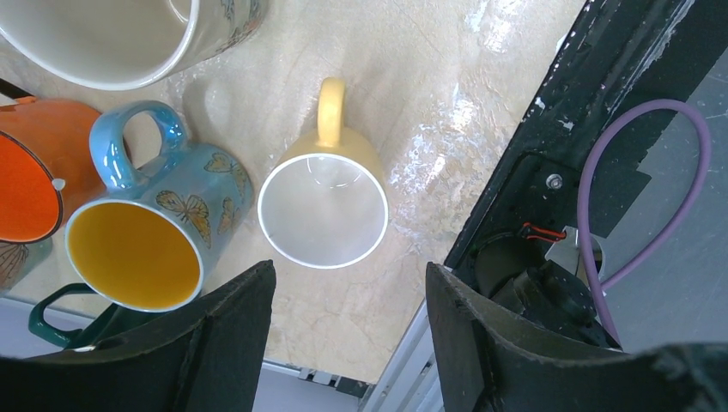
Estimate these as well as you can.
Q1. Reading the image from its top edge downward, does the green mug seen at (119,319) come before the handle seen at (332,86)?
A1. no

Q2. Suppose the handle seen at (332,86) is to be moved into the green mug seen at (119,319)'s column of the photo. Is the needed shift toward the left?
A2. yes

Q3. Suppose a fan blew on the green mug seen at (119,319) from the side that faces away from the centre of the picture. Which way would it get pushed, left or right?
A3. right

